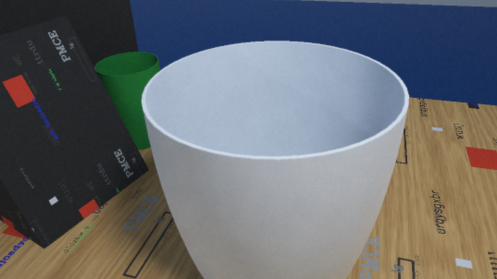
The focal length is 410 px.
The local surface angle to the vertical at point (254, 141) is 9°.
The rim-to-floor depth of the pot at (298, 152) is 0.147 meters.
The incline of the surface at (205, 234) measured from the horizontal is 83°.
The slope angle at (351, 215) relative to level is 85°.
